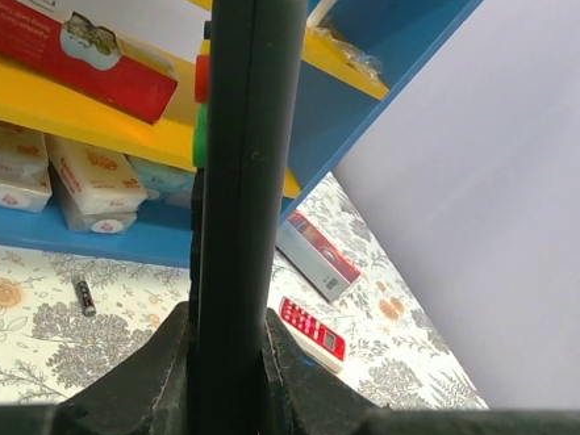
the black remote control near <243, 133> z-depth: 7 cm.
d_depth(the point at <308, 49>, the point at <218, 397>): 33 cm.
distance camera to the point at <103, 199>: 47 cm.
